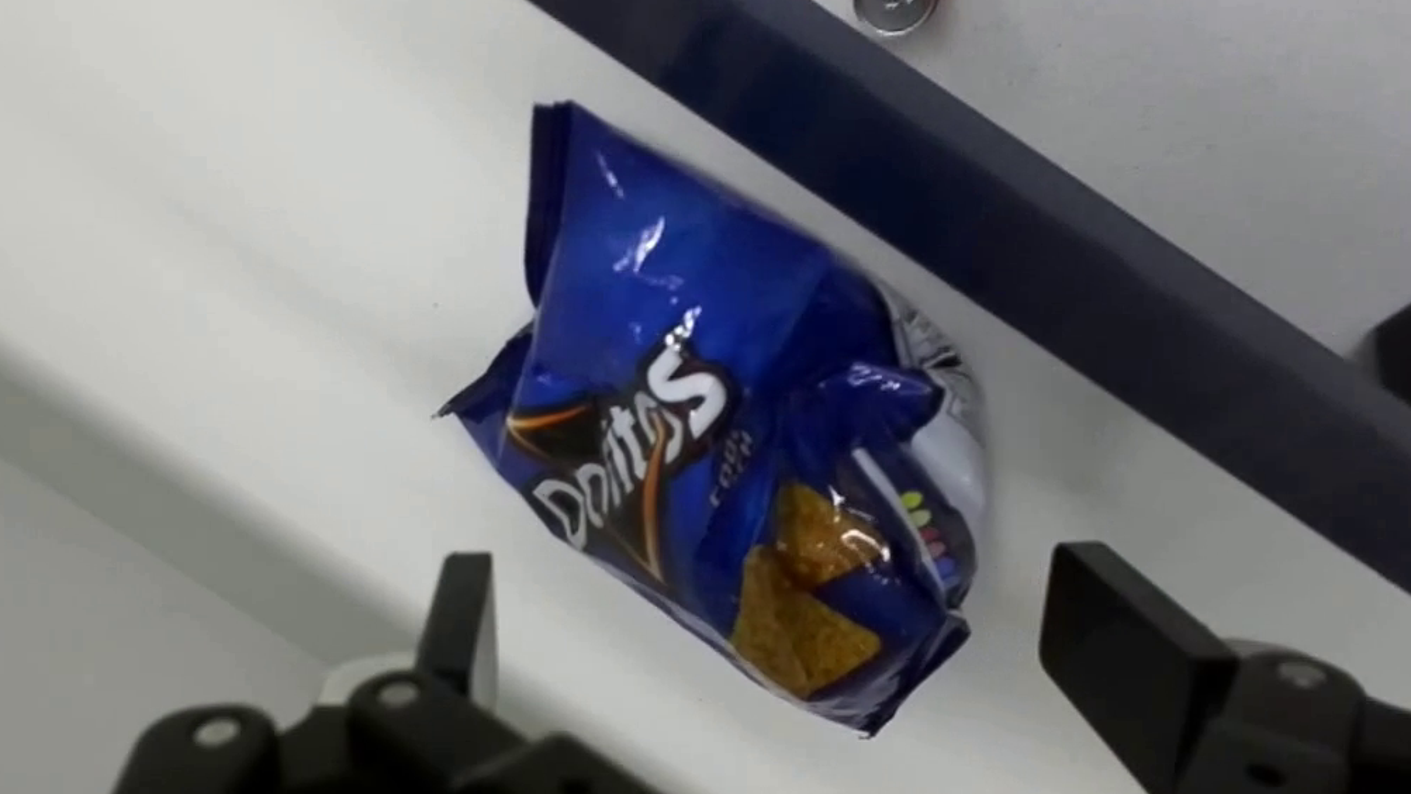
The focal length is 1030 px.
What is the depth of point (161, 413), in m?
0.380
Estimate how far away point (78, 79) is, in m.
0.286
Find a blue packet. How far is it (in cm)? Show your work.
Pixel: (719, 407)
Edges: (611, 568), (835, 256)
Size in the image = sqrt((835 - 611)^2 + (568 - 256)^2) = 384 px
Actual size: about 8.4 cm
Distance from the camera = focal length * actual size / size in the image = 1030 * 8.4 / 384 = 22.5 cm
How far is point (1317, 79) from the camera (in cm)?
71.2
